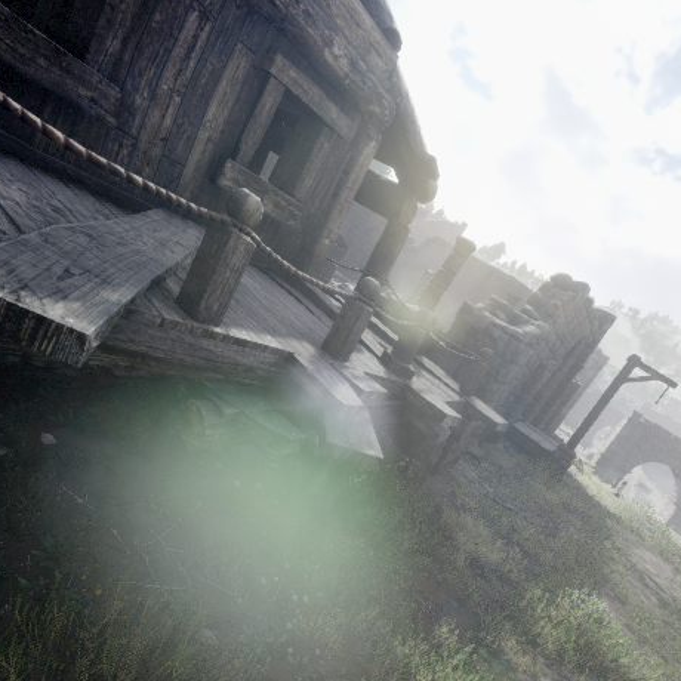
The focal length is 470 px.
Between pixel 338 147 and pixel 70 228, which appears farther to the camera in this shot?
pixel 338 147

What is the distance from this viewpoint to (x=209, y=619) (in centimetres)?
361

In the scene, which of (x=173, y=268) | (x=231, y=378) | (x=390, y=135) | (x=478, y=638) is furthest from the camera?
(x=390, y=135)

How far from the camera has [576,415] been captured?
228ft

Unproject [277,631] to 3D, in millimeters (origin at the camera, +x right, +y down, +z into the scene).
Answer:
(-492, 2342, 3821)

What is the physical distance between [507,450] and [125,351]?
44.4ft

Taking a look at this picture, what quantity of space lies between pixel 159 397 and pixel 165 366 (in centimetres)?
332

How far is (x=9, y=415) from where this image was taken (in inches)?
171

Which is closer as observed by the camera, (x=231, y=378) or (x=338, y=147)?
(x=231, y=378)

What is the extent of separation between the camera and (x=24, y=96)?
3.73 metres

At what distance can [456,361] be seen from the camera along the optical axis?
8.99m

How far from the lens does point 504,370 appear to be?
8.59m

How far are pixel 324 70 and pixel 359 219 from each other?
2967 cm

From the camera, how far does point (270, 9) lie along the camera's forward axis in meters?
4.53

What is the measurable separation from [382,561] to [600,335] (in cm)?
1872

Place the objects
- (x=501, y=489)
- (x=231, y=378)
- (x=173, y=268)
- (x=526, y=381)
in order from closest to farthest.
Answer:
(x=231, y=378) → (x=173, y=268) → (x=501, y=489) → (x=526, y=381)

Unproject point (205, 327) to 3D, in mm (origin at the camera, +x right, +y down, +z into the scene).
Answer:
(-760, -70, 2799)

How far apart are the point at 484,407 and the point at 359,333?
3.79 meters

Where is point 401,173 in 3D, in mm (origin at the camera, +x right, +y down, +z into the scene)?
(1036, -2728, 7773)

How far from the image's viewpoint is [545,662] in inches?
198

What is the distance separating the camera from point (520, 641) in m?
5.13

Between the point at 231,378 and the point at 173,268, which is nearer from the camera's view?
the point at 231,378

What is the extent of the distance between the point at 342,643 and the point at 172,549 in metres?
1.63
